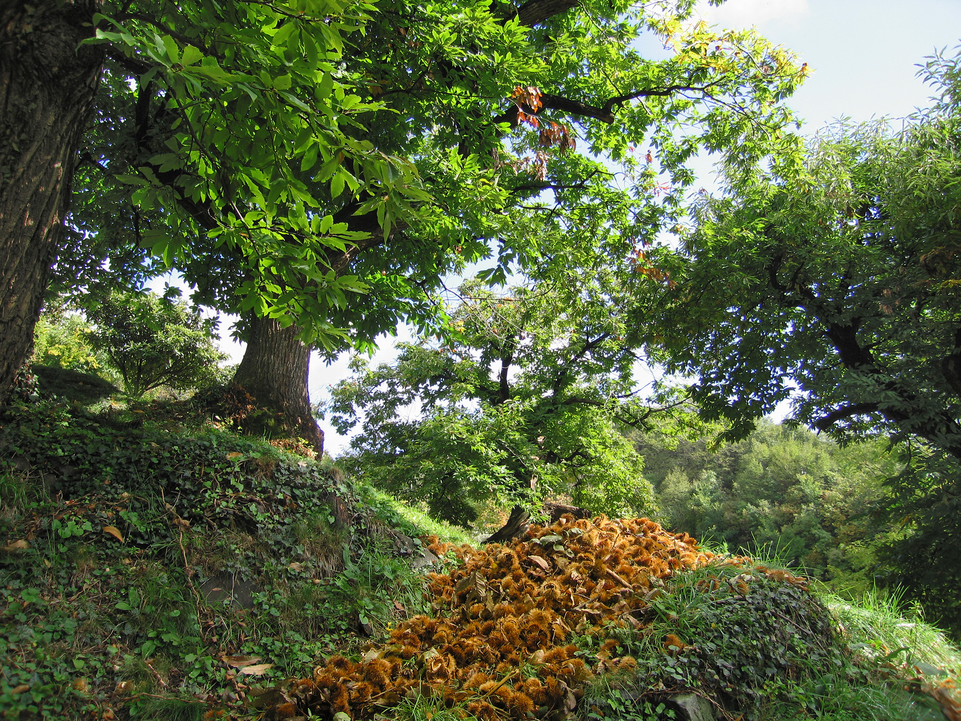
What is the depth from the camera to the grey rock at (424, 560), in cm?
504.3
